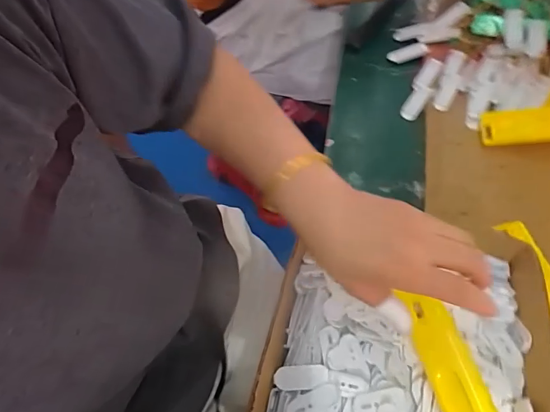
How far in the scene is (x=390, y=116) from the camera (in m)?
0.55

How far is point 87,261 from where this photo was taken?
0.23 metres

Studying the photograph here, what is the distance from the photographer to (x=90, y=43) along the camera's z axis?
0.24m

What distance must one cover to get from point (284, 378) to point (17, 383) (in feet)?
0.69

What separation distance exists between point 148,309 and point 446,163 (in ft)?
1.37

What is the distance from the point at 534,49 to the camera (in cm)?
53.9

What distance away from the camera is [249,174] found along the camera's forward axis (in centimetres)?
32.5

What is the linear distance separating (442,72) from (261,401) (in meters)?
0.50

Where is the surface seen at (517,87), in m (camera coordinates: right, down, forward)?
(0.326, -0.159, 0.530)

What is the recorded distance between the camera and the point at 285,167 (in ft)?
0.99

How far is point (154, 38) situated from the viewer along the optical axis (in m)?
0.31

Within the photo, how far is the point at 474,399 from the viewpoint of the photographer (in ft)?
1.01

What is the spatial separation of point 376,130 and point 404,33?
0.20m

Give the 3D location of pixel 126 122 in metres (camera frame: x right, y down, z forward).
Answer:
(-0.111, -0.063, 0.296)

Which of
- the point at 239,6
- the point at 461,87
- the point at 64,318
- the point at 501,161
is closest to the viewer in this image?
the point at 64,318

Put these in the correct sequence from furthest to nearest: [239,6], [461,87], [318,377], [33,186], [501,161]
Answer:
[239,6] > [461,87] > [501,161] > [318,377] > [33,186]

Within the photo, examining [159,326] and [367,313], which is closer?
[159,326]

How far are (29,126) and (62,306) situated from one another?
0.10m

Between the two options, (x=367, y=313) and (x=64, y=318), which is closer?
(x=64, y=318)

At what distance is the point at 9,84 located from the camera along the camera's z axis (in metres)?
0.19

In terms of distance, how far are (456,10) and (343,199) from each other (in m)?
0.48

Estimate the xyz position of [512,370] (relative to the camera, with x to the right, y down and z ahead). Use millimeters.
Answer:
(203, 141, 338)

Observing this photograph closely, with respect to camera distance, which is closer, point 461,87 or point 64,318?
point 64,318
